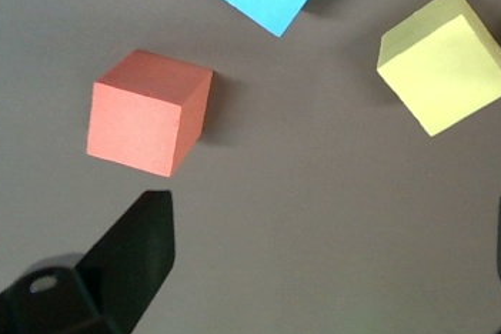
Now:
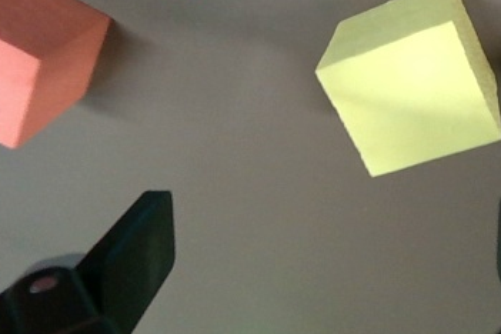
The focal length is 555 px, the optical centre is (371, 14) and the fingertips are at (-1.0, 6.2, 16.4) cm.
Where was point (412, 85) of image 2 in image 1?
[445, 64]
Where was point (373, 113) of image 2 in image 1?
[422, 90]
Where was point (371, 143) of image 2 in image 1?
[425, 112]
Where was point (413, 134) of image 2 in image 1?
[453, 100]
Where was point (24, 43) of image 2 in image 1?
[167, 97]
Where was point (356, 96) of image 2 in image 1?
[407, 81]
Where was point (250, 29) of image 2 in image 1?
[318, 55]
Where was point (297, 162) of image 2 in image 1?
[372, 146]
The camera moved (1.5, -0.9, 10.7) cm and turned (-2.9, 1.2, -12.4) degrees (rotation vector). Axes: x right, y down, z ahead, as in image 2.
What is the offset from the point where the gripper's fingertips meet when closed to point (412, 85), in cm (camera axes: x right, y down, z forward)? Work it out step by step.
Same point in image 1: (445, 64)
Lens distortion: small
Corrected for the turn = (445, 64) rotated by (2.9, -1.2, 12.4) degrees = (424, 49)
Shift in y = 49 − 85 = -36 px
Pixels from centre = 49 − 14 = 35 px
Depth = (focal length × move down − pixels from centre × move ahead) ÷ shift = (555 × (-0.9) − 35 × 10.7) ÷ (-36) = (-499.5 − 374.5) ÷ (-36) = -874 ÷ (-36) = 24.3 cm
Right of the camera = (x − centre x) × depth ÷ focal length = (412 − 371) × 24.3 ÷ 555 = 1.8 cm
Down from the camera = (y − centre y) × depth ÷ focal length = (85 − 14) × 24.3 ÷ 555 = 3.1 cm
From the fingertips = (right, down, depth) − fingertips = (1.8, 3.1, 24.3) − (-1.0, 6.2, 16.4) = (2.8, -3.1, 7.9) cm
Would closing now pinch that exact spot? no
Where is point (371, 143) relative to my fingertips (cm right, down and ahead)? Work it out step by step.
Same point in image 1: (425, 112)
Lens distortion: small
Corrected for the turn = (425, 112) rotated by (2.9, -1.2, 12.4) degrees = (394, 91)
Shift in y = 91 − 143 = -52 px
Pixels from centre = 91 − 14 = 77 px
Depth = (focal length × move down − pixels from centre × move ahead) ÷ shift = (555 × (-0.9) − 77 × 10.7) ÷ (-52) = (-499.5 − 823.9) ÷ (-52) = -1323.4 ÷ (-52) = 25.5 cm
Right of the camera = (x − centre x) × depth ÷ focal length = (371 − 371) × 25.5 ÷ 555 = 0.0 cm
Down from the camera = (y − centre y) × depth ÷ focal length = (143 − 14) × 25.5 ÷ 555 = 5.9 cm
From the fingertips = (right, down, depth) − fingertips = (0.0, 5.9, 25.5) − (-1.0, 6.2, 16.4) = (1.0, -0.3, 9.1) cm
Would closing now pinch that exact spot? no
